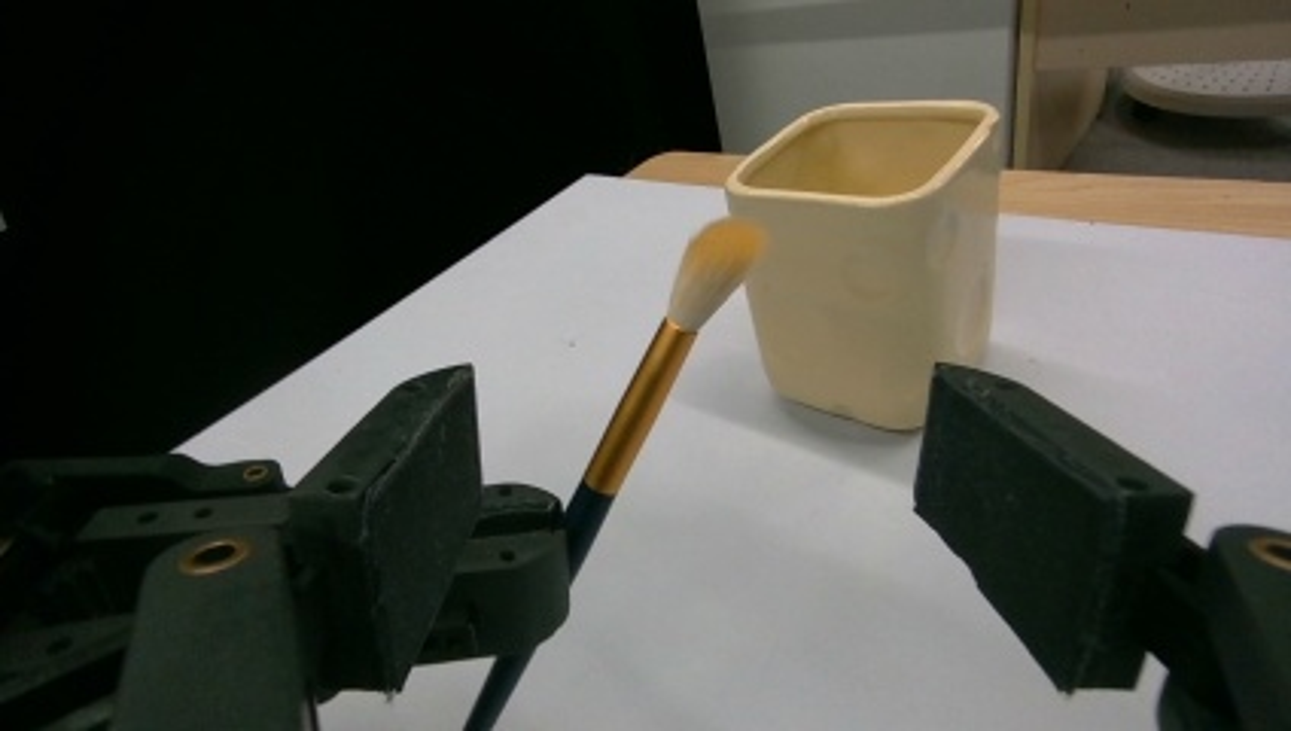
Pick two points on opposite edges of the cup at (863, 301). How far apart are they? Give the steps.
True size ≈ 13.0 cm
Edge pixels: (863, 105), (863, 421)
Apparent size = 421 - 105 = 316 px
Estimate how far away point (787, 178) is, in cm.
27.7
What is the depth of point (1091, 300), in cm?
30.3
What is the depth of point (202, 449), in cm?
41.1
